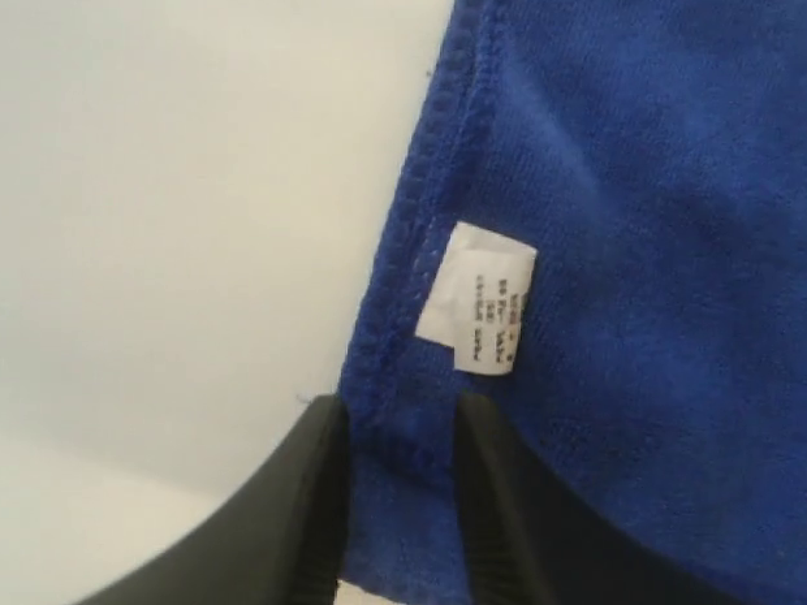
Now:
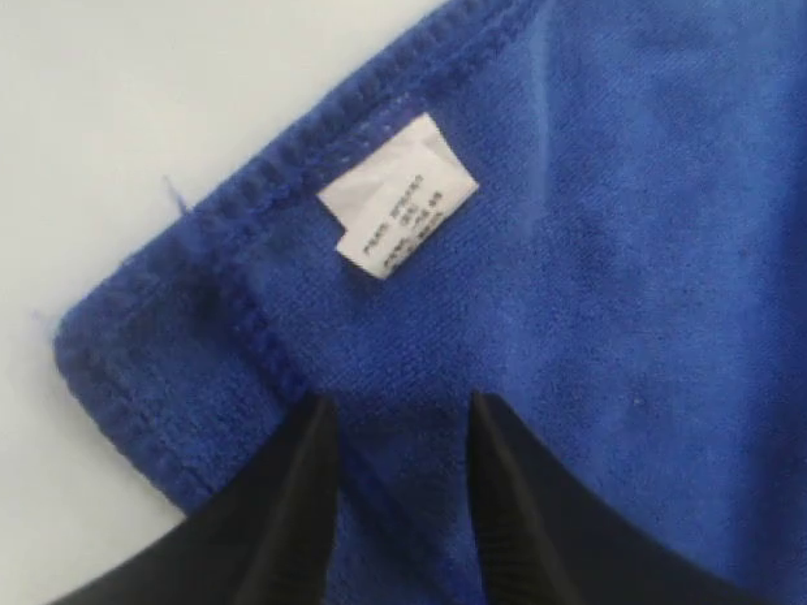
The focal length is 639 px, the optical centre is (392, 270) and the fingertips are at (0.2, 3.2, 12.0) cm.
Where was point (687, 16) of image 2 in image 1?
out of view
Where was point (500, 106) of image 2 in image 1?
[516, 177]
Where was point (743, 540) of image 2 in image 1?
out of view
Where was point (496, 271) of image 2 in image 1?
[597, 309]
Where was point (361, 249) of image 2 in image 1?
[471, 358]
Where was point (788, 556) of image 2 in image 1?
out of view
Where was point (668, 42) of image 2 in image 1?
out of view
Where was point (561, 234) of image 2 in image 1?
[660, 226]
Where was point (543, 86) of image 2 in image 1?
[550, 121]
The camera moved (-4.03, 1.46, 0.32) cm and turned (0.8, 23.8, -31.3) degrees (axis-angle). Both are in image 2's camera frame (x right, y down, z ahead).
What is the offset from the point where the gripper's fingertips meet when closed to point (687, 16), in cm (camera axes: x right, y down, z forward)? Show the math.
Match in image 1: out of view, so can't triangulate
Depth ≈ 14.6 cm
Right of the camera = (x − centre x) × depth ÷ focal length = (687 − 392) × 14.6 ÷ 639 = 6.7 cm
Down from the camera = (y − centre y) × depth ÷ focal length = (16 − 270) × 14.6 ÷ 639 = -5.8 cm
From the fingertips = (right, down, depth) − fingertips = (6.7, -5.8, 14.6) − (0.2, 3.2, 12.0) = (6.5, -9.0, 2.6) cm
Between the fingers? no
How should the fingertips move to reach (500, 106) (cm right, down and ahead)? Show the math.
Match in image 1: (516, 177)
Lens distortion: small
Without the rotation = (516, 177) rotated by (-0.8, -23.8, 31.3) degrees = (288, 192)
Disparity in x = 288 − 500 = -212 px
Pixels from centre = 288 − 392 = -104 px
Depth = (focal length × move right − pixels from centre × move ahead) ÷ disparity = (639 × (-4.03) − (-104) × 0.32) ÷ (-212) = (-2575.17 − (-33.28)) ÷ (-212) = -2541.89 ÷ (-212) = 12.0 cm
Right of the camera = (x − centre x) × depth ÷ focal length = (500 − 392) × 12.0 ÷ 639 = 2.0 cm
Down from the camera = (y − centre y) × depth ÷ focal length = (106 − 270) × 12.0 ÷ 639 = -3.1 cm
From the fingertips = (right, down, depth) − fingertips = (2.0, -3.1, 12.0) − (0.2, 3.2, 12.0) = (1.8, -6.3, 0.0) cm
Between the fingers? no
